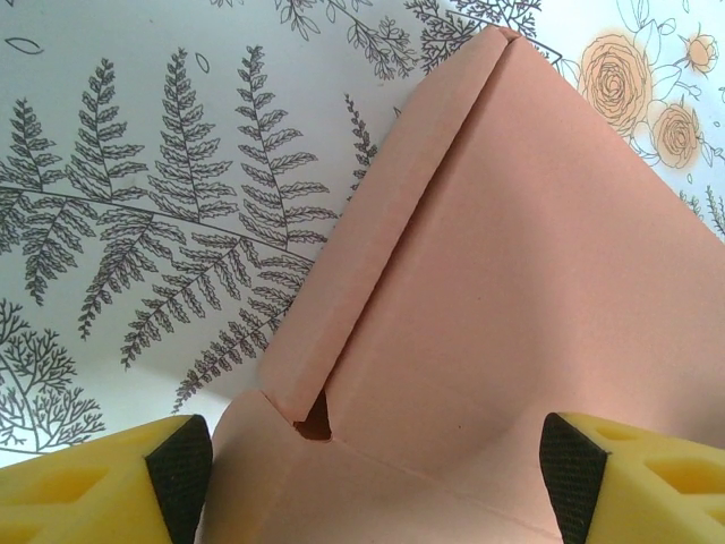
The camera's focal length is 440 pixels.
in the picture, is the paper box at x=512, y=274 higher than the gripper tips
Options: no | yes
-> yes
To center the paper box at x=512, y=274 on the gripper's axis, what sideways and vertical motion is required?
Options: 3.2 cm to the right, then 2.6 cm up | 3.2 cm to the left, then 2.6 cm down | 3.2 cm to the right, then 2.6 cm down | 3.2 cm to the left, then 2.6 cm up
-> 3.2 cm to the right, then 2.6 cm up
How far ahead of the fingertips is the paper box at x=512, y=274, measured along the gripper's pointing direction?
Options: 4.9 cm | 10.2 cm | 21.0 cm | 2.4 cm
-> 2.4 cm
